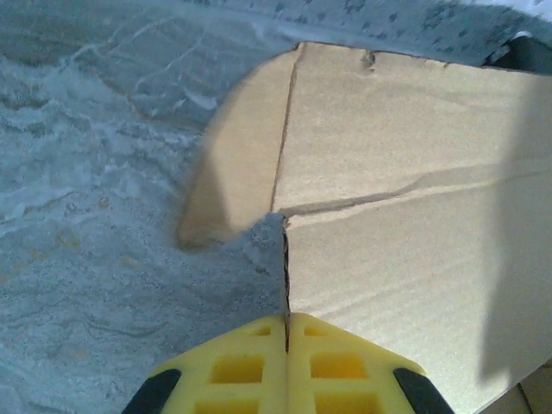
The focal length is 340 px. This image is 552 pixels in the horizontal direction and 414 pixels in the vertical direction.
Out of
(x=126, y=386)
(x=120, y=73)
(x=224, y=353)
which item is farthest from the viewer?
(x=120, y=73)

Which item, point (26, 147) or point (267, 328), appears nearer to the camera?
point (267, 328)

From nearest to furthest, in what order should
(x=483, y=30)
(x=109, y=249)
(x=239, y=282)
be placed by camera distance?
(x=109, y=249), (x=239, y=282), (x=483, y=30)

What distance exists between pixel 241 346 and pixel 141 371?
18.3 centimetres

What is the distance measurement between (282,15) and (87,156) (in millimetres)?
266

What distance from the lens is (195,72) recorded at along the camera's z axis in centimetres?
30.7

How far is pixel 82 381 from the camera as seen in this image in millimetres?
205

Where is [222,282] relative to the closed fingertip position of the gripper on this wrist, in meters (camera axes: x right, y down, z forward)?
(-0.045, 0.021, 0.161)

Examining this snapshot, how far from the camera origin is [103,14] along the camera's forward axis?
0.968 feet

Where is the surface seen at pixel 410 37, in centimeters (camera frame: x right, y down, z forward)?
(17.4, -22.6, 44.7)

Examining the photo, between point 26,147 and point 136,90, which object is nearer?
point 26,147

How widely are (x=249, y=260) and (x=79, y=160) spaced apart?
14.7 centimetres

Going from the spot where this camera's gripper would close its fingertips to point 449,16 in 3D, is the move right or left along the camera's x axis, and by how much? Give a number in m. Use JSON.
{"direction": "right", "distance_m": 0.213}

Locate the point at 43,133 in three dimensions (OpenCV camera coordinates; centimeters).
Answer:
(-17.3, -5.4, 24.5)

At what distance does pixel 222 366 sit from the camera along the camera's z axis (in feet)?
0.23

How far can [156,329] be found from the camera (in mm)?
229

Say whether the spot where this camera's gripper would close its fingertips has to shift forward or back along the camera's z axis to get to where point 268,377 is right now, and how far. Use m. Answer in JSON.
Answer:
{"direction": "back", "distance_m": 0.032}

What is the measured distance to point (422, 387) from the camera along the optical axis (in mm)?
57

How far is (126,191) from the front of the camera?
25.2 cm

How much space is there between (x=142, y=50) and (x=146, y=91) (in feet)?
0.14

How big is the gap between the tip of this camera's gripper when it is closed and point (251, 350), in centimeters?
2.3

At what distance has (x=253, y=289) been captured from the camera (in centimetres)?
26.0

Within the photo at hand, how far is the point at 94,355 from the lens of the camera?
0.21 meters

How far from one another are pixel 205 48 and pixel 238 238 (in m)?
0.19

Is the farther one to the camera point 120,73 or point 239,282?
point 120,73

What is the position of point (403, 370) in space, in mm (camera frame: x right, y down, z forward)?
(23, 30, 62)

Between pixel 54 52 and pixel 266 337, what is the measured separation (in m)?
0.30
